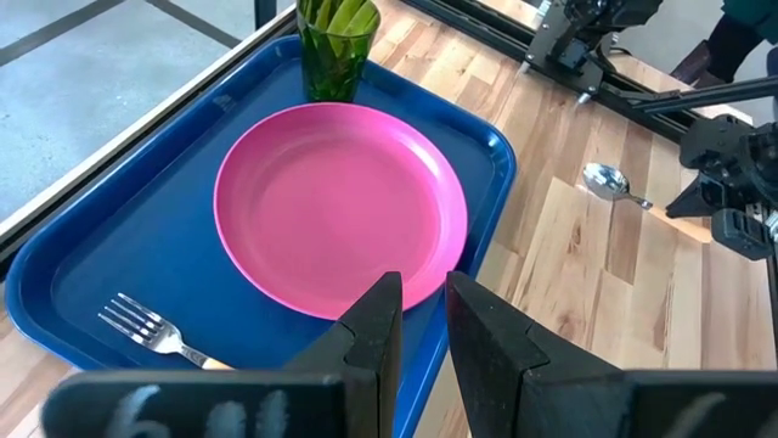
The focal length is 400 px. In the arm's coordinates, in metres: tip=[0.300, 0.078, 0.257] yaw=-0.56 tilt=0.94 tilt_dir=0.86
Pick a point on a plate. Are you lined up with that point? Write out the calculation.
Plate: pixel (338, 196)
Going straight down, the gripper lands at: (339, 416)
Error right in the picture ≈ -0.018 m
Error up in the picture ≈ 0.213 m
Picture right, in the arm's axes = (cos(yaw), sin(yaw)) = (cos(-0.56), sin(-0.56)) = (0.847, -0.531)
Picture up, in the arm's axes = (-sin(yaw), cos(yaw)) = (0.531, 0.847)
Move = error right × picture right + error up × picture up = -0.018 × (0.847, -0.531) + 0.213 × (0.531, 0.847) = (0.098, 0.190) m
New position = tip + move = (0.300, 0.078) + (0.098, 0.190) = (0.398, 0.268) m
Length of the move = √(0.098² + 0.190²) = 0.214 m
Lined up (within 0.02 m)? 0.214 ≥ 0.02, so no
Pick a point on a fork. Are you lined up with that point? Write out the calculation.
Fork: pixel (134, 320)
Going straight down, the gripper lands at: (339, 416)
Error right in the picture ≈ -0.178 m
Error up in the picture ≈ 0.065 m
Picture right, in the arm's axes = (cos(yaw), sin(yaw)) = (cos(-0.56), sin(-0.56)) = (0.847, -0.531)
Picture up, in the arm's axes = (-sin(yaw), cos(yaw)) = (0.531, 0.847)
Move = error right × picture right + error up × picture up = -0.178 × (0.847, -0.531) + 0.065 × (0.531, 0.847) = (-0.116, 0.150) m
New position = tip + move = (0.300, 0.078) + (-0.116, 0.150) = (0.184, 0.228) m
Length of the move = √((-0.116)² + 0.150²) = 0.190 m
Lined up (within 0.02 m)? 0.190 ≥ 0.02, so no
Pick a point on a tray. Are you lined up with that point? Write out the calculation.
Tray: pixel (130, 243)
Going straight down, the gripper lands at: (339, 416)
Error right in the picture ≈ -0.203 m
Error up in the picture ≈ 0.136 m
Picture right, in the arm's axes = (cos(yaw), sin(yaw)) = (cos(-0.56), sin(-0.56)) = (0.847, -0.531)
Picture up, in the arm's axes = (-sin(yaw), cos(yaw)) = (0.531, 0.847)
Move = error right × picture right + error up × picture up = -0.203 × (0.847, -0.531) + 0.136 × (0.531, 0.847) = (-0.100, 0.223) m
New position = tip + move = (0.300, 0.078) + (-0.100, 0.223) = (0.200, 0.301) m
Length of the move = √((-0.100)² + 0.223²) = 0.244 m
Lined up (within 0.02 m)? 0.244 ≥ 0.02, so no
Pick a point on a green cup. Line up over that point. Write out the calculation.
Green cup: pixel (338, 23)
Going straight down, the gripper lands at: (339, 416)
Error right in the picture ≈ -0.040 m
Error up in the picture ≈ 0.395 m
Picture right, in the arm's axes = (cos(yaw), sin(yaw)) = (cos(-0.56), sin(-0.56)) = (0.847, -0.531)
Picture up, in the arm's axes = (-sin(yaw), cos(yaw)) = (0.531, 0.847)
Move = error right × picture right + error up × picture up = -0.040 × (0.847, -0.531) + 0.395 × (0.531, 0.847) = (0.176, 0.356) m
New position = tip + move = (0.300, 0.078) + (0.176, 0.356) = (0.476, 0.434) m
Length of the move = √(0.176² + 0.356²) = 0.397 m
Lined up to begin with (within 0.02 m)? 0.397 ≥ 0.02, so no
